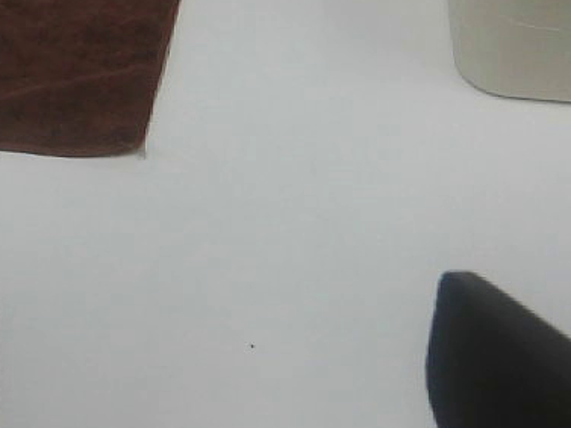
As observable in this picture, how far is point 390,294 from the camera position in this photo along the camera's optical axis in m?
0.40

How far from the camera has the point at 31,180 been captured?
431 millimetres

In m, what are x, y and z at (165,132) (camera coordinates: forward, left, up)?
(0.454, 0.073, 0.049)

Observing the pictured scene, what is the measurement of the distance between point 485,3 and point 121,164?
0.22 meters

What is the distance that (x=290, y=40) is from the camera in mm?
505

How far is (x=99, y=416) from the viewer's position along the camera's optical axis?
1.171 ft

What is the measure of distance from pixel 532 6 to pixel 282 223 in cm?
17.4

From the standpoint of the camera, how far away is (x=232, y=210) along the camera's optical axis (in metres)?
0.42

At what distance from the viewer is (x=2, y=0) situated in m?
0.51

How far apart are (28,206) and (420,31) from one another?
28.2 centimetres

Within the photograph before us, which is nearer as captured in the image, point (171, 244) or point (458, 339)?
point (458, 339)

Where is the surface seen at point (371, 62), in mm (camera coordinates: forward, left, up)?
(495, -56, 99)

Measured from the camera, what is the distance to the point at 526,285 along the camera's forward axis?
1.331ft

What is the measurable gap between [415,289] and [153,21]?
0.25m

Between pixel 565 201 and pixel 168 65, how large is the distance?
250 mm

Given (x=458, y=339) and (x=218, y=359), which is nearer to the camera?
(x=458, y=339)

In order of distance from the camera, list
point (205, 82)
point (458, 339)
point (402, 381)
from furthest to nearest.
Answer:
point (205, 82), point (402, 381), point (458, 339)

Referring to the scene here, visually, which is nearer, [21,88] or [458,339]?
[458,339]

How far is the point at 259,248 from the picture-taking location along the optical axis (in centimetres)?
41.1

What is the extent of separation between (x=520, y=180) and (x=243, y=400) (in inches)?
7.91

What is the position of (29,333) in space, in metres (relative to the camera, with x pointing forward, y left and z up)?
(0.378, 0.128, -0.060)

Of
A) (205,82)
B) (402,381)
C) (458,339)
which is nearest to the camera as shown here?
(458,339)

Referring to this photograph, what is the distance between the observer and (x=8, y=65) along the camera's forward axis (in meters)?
0.47
